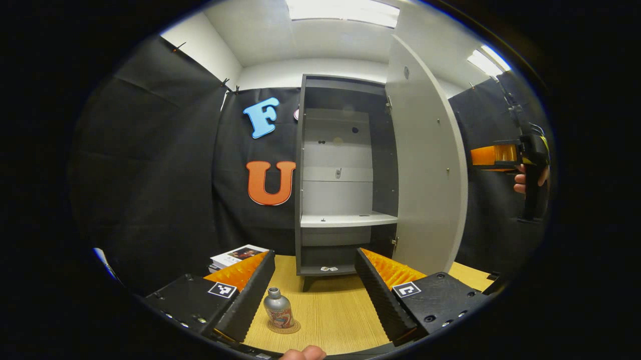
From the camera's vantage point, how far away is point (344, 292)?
462 mm

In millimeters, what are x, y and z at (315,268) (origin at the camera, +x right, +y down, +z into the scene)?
(-9, 341, 476)

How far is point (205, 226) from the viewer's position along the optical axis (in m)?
0.733

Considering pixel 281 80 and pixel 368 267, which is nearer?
pixel 368 267

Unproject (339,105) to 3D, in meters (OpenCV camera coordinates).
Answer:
(0.107, -0.428, 0.716)

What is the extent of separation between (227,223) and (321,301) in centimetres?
76.3

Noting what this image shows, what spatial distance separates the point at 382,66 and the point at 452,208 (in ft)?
7.369

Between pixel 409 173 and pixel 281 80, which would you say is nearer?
pixel 409 173

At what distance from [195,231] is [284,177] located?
654 millimetres

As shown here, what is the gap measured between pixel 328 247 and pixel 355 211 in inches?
9.17

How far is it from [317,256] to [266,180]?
0.555m

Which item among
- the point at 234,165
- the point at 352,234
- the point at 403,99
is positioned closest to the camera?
the point at 403,99

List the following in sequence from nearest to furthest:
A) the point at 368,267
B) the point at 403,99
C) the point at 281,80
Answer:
1. the point at 368,267
2. the point at 403,99
3. the point at 281,80

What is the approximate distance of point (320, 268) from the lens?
0.477 metres

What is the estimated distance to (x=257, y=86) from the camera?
4.800 ft

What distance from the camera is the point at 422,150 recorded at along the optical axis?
0.365 meters

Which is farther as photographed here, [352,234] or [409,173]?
[352,234]

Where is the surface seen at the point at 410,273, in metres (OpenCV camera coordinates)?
(0.067, 0.076, 0.083)

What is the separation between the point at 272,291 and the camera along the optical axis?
0.254 metres

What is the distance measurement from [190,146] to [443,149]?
1108 mm

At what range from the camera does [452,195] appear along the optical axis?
0.256 meters

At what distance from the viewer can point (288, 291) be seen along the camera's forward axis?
0.468 m

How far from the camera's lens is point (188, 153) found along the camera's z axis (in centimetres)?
66.7
